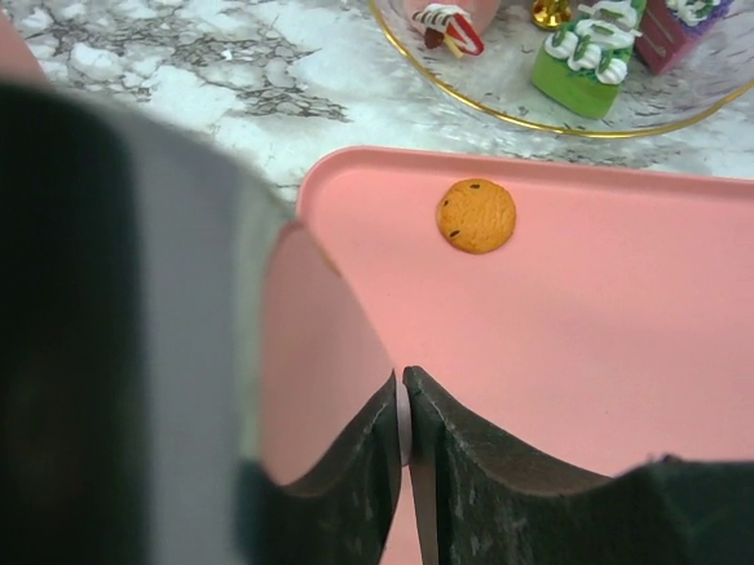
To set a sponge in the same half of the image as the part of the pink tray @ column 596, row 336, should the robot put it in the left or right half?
right
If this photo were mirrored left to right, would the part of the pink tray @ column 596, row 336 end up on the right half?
no
